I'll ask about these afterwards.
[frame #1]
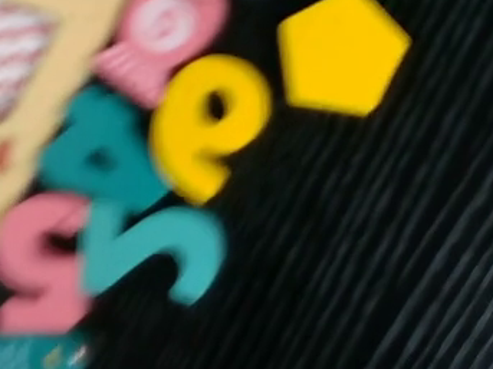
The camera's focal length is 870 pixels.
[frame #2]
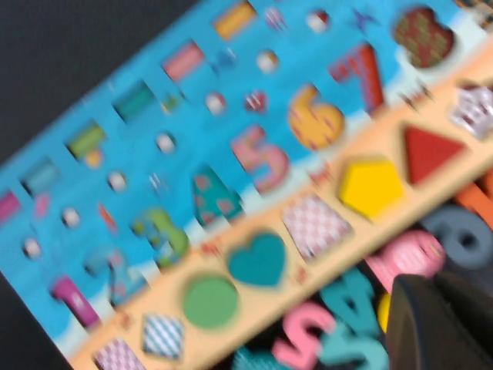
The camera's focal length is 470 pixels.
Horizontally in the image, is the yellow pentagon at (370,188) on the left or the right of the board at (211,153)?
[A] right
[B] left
A

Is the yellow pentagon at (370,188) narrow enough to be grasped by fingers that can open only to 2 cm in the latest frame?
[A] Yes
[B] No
B

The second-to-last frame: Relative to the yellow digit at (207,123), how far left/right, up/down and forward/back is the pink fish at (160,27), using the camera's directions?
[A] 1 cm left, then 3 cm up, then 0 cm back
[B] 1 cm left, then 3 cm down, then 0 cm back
A

